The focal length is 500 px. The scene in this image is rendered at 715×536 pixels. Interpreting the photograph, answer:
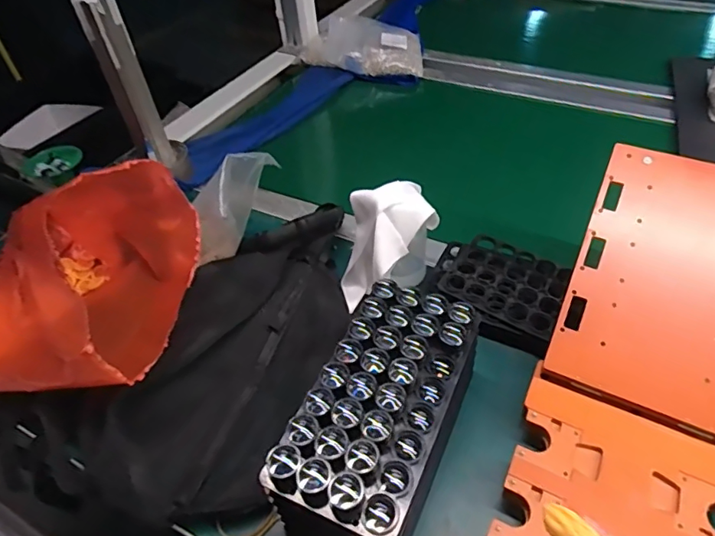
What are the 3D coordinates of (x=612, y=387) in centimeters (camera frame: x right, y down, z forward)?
(21.3, 9.8, 41.2)

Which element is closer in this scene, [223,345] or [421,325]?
[421,325]

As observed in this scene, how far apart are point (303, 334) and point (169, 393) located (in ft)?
0.435

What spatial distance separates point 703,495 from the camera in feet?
1.195

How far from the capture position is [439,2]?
1290 millimetres

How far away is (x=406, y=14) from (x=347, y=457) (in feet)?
3.602

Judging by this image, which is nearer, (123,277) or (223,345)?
(223,345)

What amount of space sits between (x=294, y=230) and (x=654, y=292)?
1.242 feet

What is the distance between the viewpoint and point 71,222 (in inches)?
23.74

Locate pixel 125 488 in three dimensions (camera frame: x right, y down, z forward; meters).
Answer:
(-0.180, 0.170, 0.410)

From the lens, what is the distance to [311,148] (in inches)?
44.69

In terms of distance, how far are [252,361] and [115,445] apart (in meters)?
0.130

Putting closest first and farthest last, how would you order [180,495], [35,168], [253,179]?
[180,495] < [253,179] < [35,168]

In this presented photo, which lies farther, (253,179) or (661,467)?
(253,179)

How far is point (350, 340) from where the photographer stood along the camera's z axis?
404 millimetres

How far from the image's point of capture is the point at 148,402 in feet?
1.503

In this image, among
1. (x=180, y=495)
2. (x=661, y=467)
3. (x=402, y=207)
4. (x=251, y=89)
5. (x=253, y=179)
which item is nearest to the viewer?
(x=661, y=467)

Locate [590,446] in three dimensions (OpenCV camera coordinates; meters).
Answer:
(0.186, 0.142, 0.398)

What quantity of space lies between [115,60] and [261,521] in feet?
1.758

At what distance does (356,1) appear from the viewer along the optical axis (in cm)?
123.5

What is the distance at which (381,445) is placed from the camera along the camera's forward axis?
35.4cm

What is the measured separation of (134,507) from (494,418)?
0.998ft

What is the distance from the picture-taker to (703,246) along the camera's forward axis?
421mm
